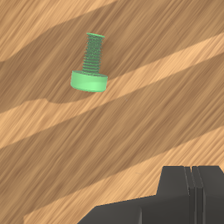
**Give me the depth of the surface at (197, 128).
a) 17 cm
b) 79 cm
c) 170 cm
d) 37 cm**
a) 17 cm

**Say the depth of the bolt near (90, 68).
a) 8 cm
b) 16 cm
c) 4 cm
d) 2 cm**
b) 16 cm

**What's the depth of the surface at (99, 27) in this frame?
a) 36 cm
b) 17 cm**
b) 17 cm

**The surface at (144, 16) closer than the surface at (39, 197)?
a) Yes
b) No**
a) Yes

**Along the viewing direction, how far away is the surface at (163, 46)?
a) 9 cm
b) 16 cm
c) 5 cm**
b) 16 cm

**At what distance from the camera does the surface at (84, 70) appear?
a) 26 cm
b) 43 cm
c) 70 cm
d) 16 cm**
d) 16 cm

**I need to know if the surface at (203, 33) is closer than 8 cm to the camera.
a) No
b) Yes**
a) No

